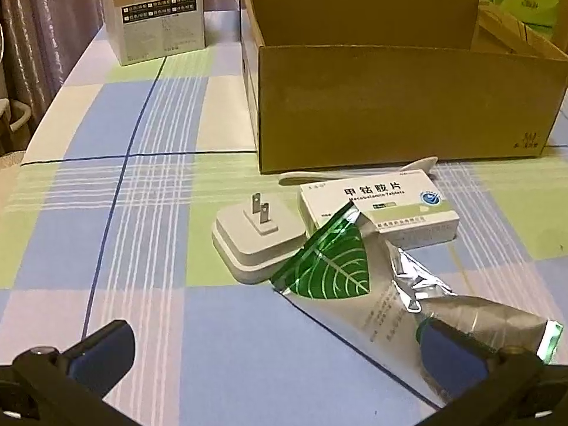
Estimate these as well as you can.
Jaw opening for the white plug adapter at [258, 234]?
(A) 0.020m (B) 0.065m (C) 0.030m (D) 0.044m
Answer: (B) 0.065m
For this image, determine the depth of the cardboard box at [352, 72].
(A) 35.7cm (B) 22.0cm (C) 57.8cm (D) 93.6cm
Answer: (A) 35.7cm
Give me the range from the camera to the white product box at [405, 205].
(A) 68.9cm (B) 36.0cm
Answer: (B) 36.0cm
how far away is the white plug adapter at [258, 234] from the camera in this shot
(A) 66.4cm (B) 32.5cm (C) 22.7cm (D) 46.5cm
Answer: (B) 32.5cm
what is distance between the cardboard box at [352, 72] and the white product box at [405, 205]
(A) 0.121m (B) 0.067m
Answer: (A) 0.121m
